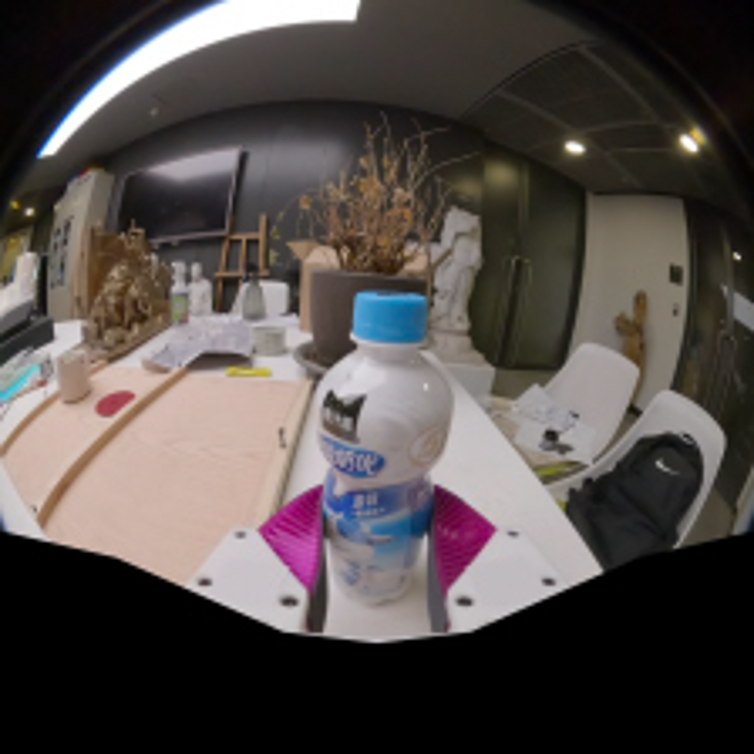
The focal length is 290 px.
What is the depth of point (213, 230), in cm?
203.5
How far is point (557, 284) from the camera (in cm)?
300.2
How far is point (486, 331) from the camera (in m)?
3.07
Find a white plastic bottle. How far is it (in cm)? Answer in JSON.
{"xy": [385, 408], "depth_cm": 9.3}
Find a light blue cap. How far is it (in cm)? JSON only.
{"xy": [378, 314], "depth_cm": 9.4}
